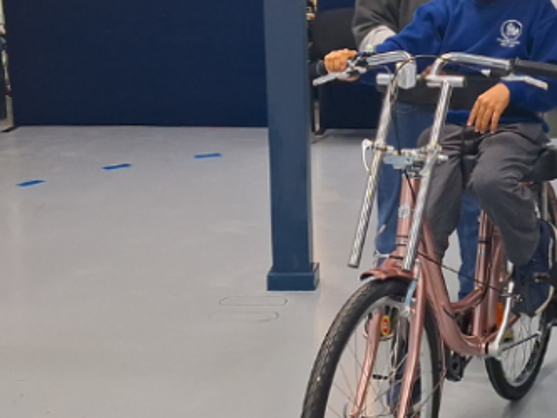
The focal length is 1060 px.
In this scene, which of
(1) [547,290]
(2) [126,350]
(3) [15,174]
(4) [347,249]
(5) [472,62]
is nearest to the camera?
(5) [472,62]

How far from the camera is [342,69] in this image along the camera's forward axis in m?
2.12

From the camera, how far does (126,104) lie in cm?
672

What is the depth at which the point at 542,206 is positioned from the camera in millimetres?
2563

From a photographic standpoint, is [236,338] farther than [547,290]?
Yes

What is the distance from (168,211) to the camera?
4659 mm

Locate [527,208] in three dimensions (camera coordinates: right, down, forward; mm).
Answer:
(531, -3, 2288)

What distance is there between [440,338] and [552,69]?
1.87 feet

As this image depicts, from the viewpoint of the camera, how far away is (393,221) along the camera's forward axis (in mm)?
2889

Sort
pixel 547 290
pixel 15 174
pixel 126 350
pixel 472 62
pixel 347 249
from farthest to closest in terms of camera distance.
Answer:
pixel 15 174 → pixel 347 249 → pixel 126 350 → pixel 547 290 → pixel 472 62

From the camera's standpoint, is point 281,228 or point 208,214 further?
point 208,214

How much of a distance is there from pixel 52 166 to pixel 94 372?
2813mm

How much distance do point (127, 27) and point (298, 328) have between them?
3820mm

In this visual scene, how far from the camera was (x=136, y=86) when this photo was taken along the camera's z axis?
6.70m

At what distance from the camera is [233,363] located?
3.01m

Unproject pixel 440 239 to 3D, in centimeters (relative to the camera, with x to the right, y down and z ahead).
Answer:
(34, 6, 226)

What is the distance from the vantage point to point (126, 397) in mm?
2797

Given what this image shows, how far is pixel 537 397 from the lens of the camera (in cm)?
278

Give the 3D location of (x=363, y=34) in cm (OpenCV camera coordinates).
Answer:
(23, -48, 290)

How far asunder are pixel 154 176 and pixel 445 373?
10.8 feet

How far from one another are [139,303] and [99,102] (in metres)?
3.44

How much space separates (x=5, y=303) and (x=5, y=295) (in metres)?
0.09

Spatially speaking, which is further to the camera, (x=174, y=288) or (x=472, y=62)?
(x=174, y=288)
